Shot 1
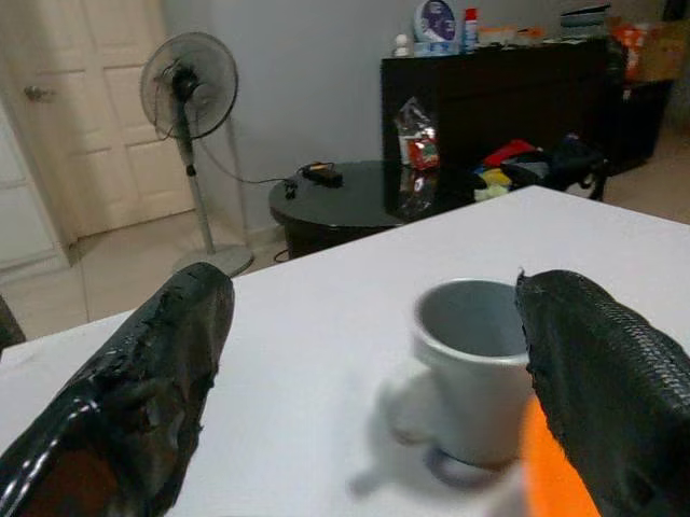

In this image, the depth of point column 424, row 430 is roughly 0.289m.
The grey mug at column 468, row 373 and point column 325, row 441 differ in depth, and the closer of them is the grey mug at column 468, row 373.
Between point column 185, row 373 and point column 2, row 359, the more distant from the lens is point column 2, row 359.
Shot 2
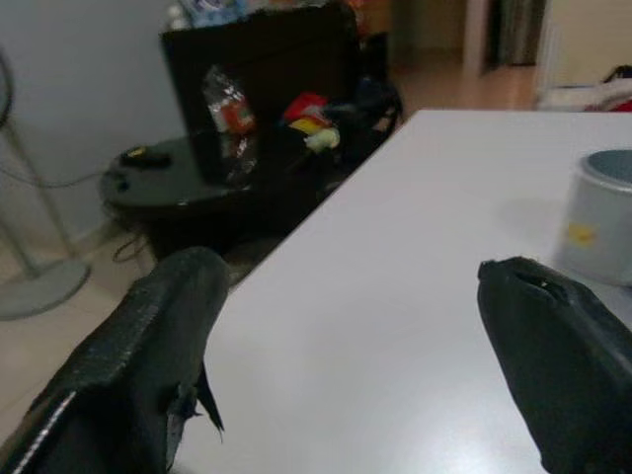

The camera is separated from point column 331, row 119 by 1.204m.
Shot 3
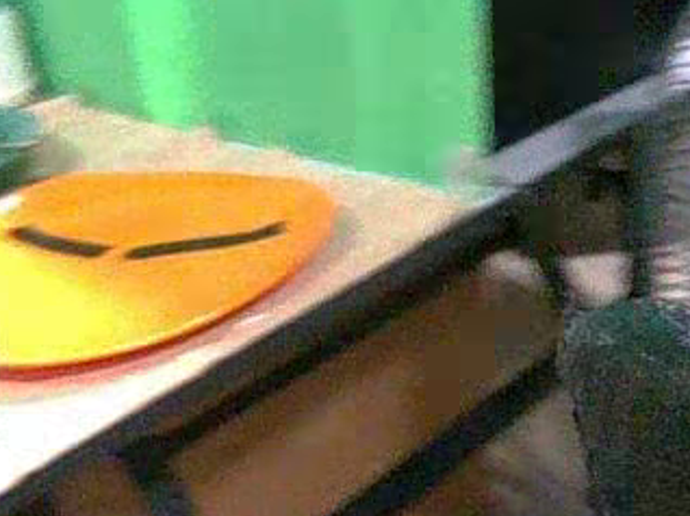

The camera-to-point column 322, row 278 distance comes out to 0.426m.
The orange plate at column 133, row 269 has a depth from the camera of 0.452m.
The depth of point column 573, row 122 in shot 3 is 0.569m.
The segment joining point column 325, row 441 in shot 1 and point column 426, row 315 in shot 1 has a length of 0.108m.
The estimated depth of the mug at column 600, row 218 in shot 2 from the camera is 0.292m.
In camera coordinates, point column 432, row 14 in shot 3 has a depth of 0.470m.
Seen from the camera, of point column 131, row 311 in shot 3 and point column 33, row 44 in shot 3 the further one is point column 33, row 44 in shot 3.
